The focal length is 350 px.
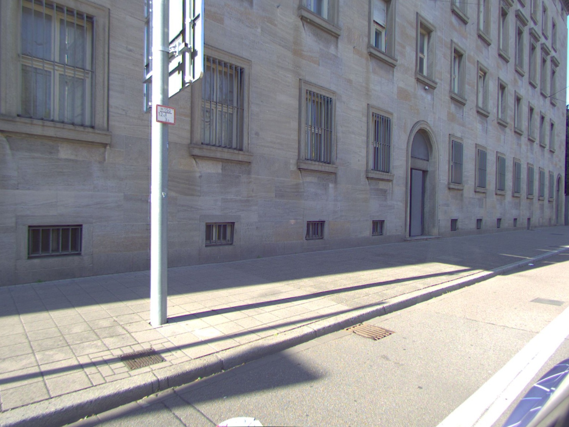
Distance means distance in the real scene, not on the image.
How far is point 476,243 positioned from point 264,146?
32.7ft

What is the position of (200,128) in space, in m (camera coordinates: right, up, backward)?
(-1.84, 1.80, -7.62)

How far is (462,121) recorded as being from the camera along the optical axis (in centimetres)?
1767

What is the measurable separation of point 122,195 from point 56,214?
115cm

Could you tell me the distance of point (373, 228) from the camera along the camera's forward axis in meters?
12.7

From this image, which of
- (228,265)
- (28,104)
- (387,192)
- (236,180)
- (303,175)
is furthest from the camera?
(387,192)

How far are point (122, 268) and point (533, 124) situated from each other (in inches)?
1203

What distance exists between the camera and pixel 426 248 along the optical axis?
11560 millimetres

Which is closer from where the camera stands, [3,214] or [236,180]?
[3,214]

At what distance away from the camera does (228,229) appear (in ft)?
27.6

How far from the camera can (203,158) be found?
7.76m

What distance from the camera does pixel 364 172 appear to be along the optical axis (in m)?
12.1

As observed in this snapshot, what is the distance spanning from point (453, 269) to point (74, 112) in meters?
8.70

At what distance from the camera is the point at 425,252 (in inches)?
435

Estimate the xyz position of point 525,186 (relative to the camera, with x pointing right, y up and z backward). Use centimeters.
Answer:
(1644, 176, -2526)

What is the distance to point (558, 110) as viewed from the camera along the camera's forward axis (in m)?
31.7

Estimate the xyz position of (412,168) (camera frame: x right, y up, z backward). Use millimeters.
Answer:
(5040, 1735, -14346)

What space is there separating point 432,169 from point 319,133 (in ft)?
24.3

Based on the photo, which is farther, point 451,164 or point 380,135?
point 451,164

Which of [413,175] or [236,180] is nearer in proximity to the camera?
[236,180]

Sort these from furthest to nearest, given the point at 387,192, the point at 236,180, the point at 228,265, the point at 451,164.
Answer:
the point at 451,164 > the point at 387,192 > the point at 236,180 > the point at 228,265

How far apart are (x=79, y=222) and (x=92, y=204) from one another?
370 millimetres

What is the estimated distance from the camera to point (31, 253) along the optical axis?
5587 mm
